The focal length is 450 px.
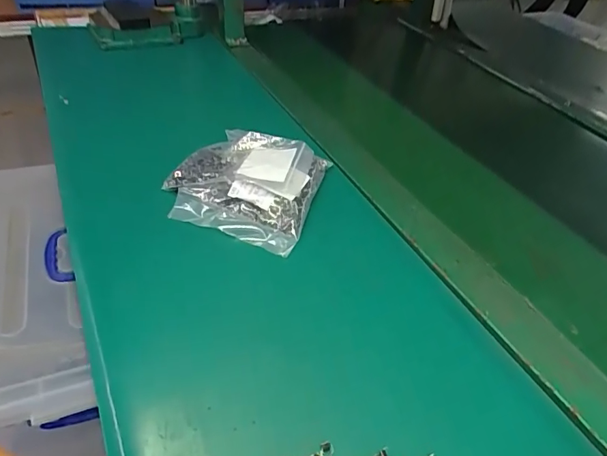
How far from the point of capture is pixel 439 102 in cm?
124.8

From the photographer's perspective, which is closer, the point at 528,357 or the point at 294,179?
the point at 528,357

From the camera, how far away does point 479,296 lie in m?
0.412

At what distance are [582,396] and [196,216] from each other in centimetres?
36.3

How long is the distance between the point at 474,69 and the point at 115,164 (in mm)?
900

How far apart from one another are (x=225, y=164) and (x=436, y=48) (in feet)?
2.619

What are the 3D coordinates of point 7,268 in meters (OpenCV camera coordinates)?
(-0.584, 0.080, 0.889)

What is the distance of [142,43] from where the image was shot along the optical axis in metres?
0.763

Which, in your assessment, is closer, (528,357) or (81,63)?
(528,357)

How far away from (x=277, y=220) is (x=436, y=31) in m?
0.791

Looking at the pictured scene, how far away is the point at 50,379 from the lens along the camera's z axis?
0.672 m

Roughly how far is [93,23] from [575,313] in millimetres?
828

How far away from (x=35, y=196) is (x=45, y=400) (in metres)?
0.456

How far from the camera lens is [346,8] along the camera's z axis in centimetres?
113.9

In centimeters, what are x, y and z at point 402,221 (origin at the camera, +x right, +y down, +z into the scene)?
(10.4, -0.7, 47.2)

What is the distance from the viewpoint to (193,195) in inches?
18.00

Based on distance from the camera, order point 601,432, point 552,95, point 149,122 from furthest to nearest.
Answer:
point 149,122 → point 552,95 → point 601,432

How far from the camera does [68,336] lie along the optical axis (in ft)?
2.460

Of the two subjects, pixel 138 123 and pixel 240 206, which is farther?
pixel 138 123

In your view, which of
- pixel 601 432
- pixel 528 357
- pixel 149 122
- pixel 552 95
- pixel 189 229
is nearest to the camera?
pixel 601 432

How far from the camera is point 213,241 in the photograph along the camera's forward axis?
0.438 m

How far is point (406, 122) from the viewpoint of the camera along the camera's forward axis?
4.158 feet

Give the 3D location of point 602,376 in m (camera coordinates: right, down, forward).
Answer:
(0.235, 0.117, 0.354)
